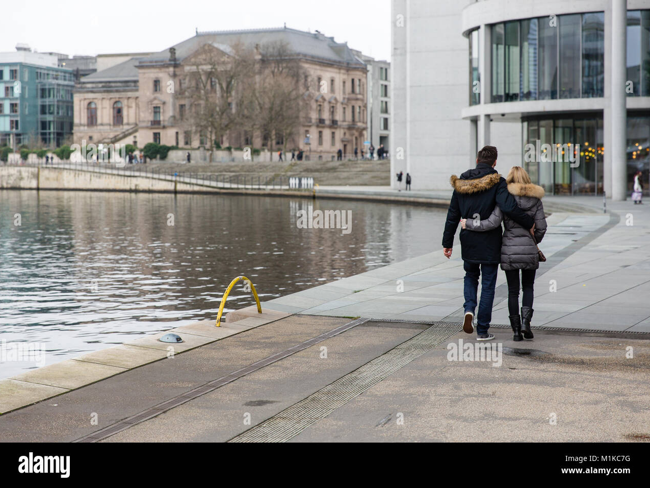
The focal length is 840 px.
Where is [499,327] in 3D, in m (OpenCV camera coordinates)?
(2.24, 1.07, 10.78)

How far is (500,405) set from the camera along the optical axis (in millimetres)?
7165

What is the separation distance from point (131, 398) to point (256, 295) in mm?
4281

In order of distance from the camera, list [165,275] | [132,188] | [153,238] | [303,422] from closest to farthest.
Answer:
[303,422] → [165,275] → [153,238] → [132,188]

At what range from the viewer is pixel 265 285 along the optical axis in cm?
1751

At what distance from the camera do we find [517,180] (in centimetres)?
988

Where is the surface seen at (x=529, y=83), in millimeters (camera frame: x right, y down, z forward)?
(10919, -8564, 44979)

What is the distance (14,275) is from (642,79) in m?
33.8

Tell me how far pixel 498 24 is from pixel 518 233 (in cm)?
3867

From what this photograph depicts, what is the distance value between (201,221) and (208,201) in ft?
62.2

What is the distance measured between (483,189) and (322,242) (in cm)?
1705

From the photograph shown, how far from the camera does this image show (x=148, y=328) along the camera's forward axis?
42.2ft

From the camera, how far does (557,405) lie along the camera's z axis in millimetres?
7135

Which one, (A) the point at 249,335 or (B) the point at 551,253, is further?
(B) the point at 551,253

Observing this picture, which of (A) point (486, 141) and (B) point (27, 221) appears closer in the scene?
(B) point (27, 221)

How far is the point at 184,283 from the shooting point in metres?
17.9

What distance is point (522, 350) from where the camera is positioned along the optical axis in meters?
9.31

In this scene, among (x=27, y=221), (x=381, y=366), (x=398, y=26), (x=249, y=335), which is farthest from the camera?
(x=398, y=26)

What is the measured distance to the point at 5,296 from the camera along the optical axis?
54.2 ft

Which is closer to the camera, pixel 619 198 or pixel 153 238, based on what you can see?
pixel 153 238

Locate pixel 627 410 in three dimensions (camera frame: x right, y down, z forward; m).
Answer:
(2.49, 1.36, 6.92)

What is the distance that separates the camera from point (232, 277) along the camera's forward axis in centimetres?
1881
